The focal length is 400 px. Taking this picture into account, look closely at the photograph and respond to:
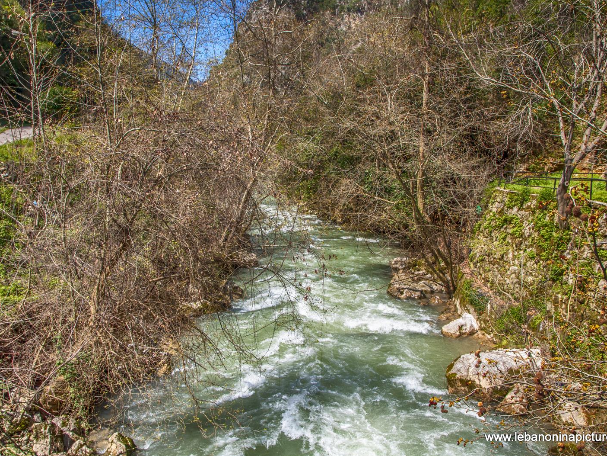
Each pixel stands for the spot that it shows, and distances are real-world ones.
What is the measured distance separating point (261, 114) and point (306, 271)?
15.4ft

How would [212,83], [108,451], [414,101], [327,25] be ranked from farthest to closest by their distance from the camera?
[327,25]
[414,101]
[212,83]
[108,451]

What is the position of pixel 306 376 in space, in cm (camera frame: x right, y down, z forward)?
(5, 272, 736)

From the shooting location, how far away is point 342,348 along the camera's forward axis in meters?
8.27

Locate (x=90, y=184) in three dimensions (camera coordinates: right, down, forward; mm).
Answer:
(-2593, -522, 4909)

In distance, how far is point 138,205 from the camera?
4961 mm

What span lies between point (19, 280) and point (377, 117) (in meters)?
9.15

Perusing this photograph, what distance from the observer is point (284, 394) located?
6.85m

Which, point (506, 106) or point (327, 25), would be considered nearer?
point (506, 106)

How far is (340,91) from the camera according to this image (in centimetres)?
1344

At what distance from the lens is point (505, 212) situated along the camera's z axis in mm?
9365

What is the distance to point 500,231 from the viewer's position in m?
9.40

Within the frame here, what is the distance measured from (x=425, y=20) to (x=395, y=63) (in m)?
1.50

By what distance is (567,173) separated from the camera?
6.37 metres

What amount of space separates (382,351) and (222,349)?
3.23 meters

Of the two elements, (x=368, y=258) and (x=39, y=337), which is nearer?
(x=39, y=337)

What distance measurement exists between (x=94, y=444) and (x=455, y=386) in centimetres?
550

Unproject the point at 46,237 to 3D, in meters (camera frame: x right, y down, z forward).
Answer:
(-2.97, 0.11, 4.67)

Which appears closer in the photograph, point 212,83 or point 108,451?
point 108,451

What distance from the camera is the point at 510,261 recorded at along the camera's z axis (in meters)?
8.71

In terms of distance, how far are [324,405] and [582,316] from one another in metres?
4.34

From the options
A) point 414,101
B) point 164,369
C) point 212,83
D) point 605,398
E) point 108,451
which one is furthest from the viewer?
point 414,101

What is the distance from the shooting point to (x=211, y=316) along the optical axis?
6.93 meters
